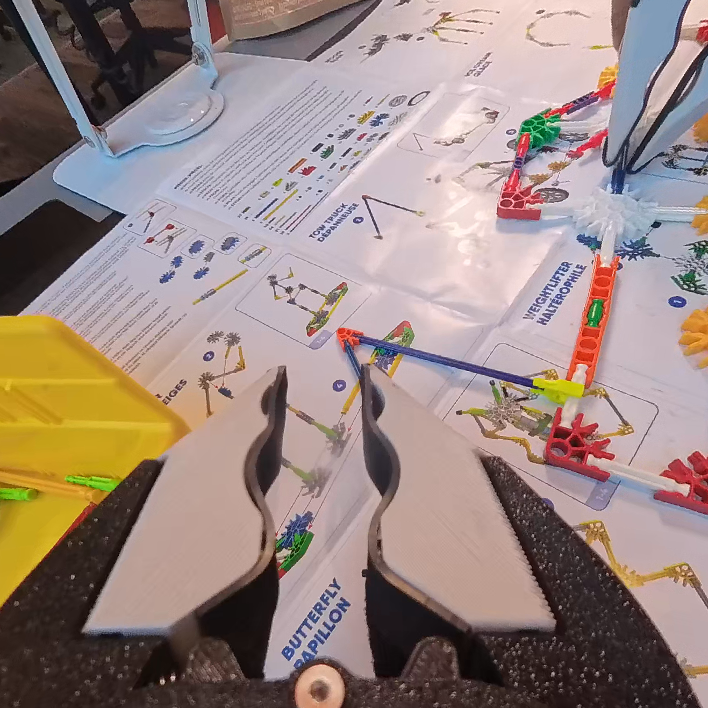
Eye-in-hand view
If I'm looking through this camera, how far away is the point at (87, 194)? Somewhere near 0.38 meters.
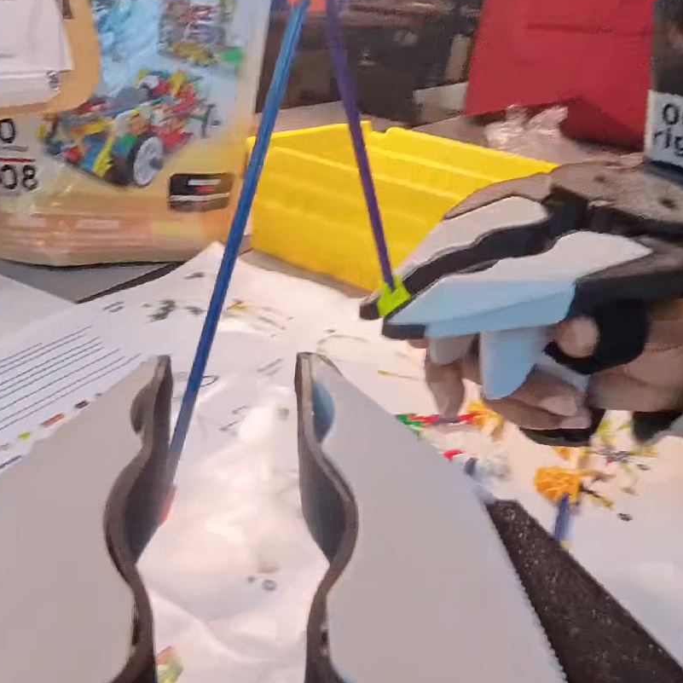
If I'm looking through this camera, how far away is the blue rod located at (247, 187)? Somewhere near 0.22 meters.
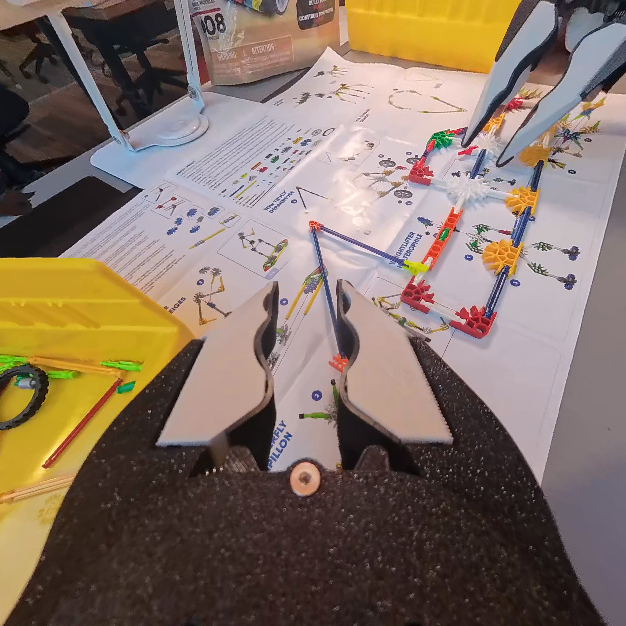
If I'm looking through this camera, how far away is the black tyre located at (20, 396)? Somewhere near 0.19 meters.
